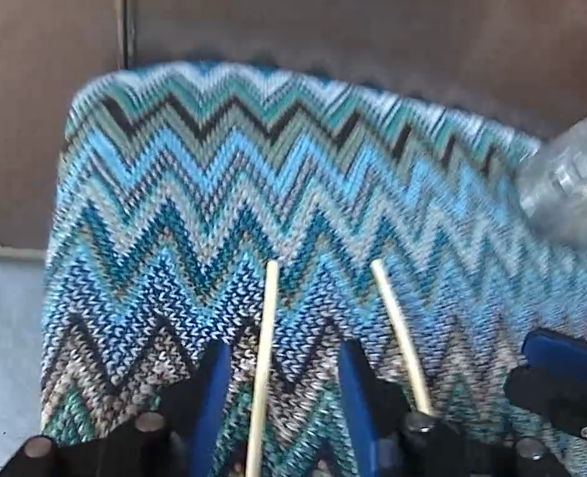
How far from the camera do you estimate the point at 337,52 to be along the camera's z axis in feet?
0.879

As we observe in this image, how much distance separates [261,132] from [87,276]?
0.140 metres

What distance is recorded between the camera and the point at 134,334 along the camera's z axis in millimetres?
159

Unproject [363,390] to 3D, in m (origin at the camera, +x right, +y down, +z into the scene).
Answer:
(0.018, 0.038, 0.090)

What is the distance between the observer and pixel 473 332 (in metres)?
0.220

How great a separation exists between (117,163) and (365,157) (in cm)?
16.0

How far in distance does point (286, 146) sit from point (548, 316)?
0.235 metres

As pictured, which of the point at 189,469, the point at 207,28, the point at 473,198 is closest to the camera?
the point at 189,469

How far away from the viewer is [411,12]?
229mm

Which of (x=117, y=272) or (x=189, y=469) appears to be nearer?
(x=189, y=469)

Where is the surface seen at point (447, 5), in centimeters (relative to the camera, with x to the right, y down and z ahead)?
(11.1, -16.8, 22.2)

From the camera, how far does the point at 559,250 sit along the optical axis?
28.1cm

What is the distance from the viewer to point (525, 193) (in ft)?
0.927

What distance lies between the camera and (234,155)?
225 mm

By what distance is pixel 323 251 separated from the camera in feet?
0.702

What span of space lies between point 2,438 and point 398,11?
820 millimetres

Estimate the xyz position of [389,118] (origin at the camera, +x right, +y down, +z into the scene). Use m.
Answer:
(0.075, -0.094, 0.282)

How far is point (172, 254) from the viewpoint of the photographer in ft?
0.605

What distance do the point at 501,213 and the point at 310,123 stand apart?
0.547 feet

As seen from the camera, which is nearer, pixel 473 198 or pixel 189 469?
pixel 189 469

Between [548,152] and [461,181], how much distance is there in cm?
8.6

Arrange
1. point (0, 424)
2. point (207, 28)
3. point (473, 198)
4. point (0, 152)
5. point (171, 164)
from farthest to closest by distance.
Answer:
point (0, 424)
point (0, 152)
point (473, 198)
point (207, 28)
point (171, 164)

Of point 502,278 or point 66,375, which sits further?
point 502,278
